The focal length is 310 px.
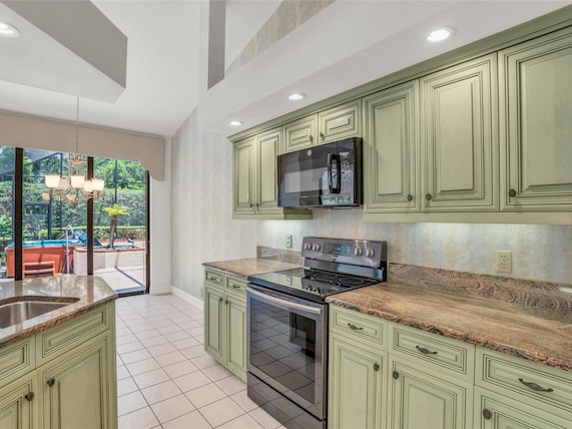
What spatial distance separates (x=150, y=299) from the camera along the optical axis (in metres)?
5.19

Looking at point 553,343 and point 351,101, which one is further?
point 351,101

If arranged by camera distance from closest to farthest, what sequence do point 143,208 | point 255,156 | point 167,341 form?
1. point 255,156
2. point 167,341
3. point 143,208

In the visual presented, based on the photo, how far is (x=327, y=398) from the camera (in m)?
1.84

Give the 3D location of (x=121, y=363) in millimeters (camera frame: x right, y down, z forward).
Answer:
(-1579, 1431, 2961)

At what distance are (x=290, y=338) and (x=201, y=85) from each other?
2512 millimetres

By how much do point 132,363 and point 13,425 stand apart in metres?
1.88

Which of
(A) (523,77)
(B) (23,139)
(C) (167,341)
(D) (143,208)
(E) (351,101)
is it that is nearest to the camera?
(A) (523,77)

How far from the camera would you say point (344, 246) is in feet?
7.89

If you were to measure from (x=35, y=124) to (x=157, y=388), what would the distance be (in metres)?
3.96

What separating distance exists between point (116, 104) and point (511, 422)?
5.01 m

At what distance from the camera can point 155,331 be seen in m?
3.79

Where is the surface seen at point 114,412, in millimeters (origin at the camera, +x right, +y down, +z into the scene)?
(-1002, 1158, 1802)

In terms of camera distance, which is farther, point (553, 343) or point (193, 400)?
point (193, 400)

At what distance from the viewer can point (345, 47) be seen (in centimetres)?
166

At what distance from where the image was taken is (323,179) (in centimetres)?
222

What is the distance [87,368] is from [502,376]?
6.31 ft

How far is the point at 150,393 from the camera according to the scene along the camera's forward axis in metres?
2.46

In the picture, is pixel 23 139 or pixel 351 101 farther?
pixel 23 139

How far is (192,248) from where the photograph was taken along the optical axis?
15.9ft

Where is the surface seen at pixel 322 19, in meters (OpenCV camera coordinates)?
(0.21, -1.15, 1.81)

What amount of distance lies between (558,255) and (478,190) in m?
0.50

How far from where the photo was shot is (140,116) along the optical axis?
4.68m
